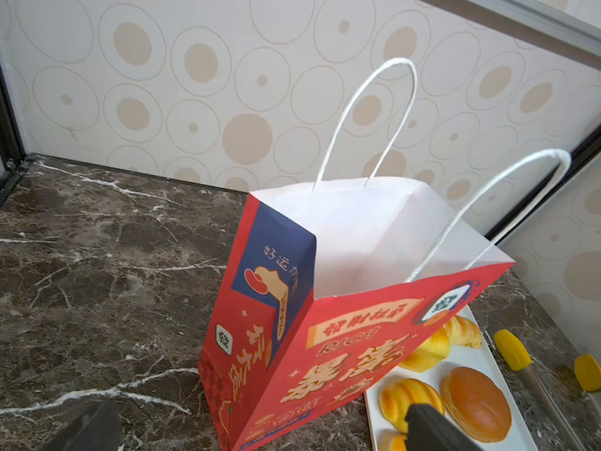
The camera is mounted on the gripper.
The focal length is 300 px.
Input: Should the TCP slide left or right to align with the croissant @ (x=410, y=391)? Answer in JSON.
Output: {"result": "right"}
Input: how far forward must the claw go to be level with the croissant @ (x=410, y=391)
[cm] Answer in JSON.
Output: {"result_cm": 22}
